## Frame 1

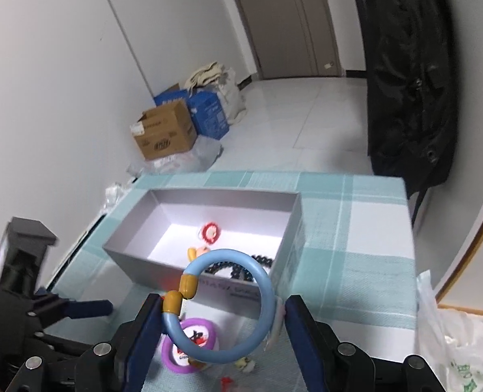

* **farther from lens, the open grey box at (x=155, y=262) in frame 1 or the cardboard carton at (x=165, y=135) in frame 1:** the cardboard carton
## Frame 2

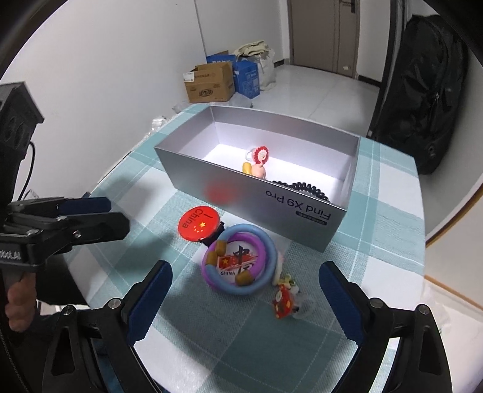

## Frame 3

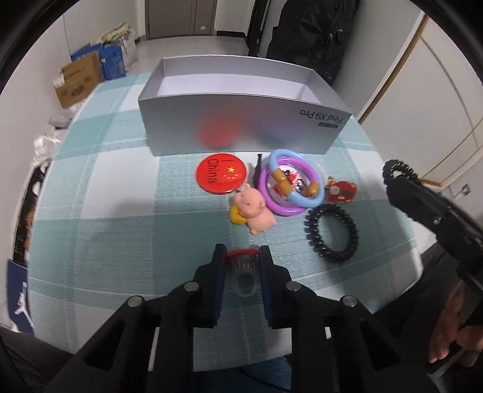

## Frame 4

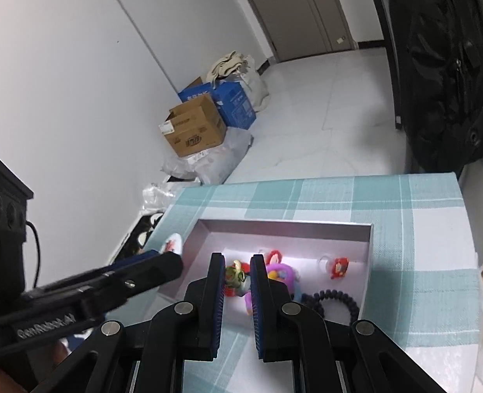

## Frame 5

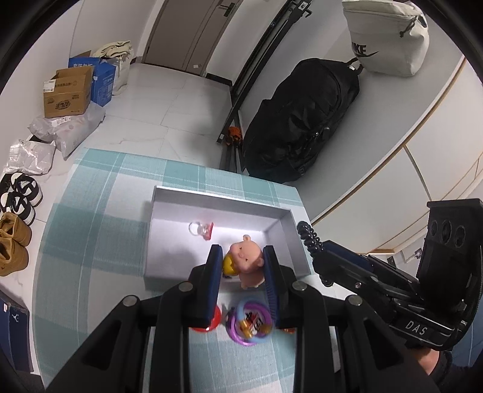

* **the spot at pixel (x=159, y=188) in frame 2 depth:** 22.7 cm
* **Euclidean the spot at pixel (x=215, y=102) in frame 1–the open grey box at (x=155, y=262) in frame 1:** 136.6 cm
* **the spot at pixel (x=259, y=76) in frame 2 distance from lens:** 127.1 cm
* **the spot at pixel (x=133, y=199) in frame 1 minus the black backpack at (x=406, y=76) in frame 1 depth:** 11.9 cm
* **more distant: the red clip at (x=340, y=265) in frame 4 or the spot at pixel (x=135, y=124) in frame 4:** the spot at pixel (x=135, y=124) in frame 4
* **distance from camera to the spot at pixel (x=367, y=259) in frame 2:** 13.7 cm
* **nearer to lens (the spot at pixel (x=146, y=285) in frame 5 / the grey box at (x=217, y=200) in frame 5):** the spot at pixel (x=146, y=285) in frame 5
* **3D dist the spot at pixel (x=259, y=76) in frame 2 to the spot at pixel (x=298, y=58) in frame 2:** 120.3 cm
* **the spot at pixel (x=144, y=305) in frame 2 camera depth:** 6.8 cm
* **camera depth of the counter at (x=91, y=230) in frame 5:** 16.9 cm
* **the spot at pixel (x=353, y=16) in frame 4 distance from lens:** 154.3 cm
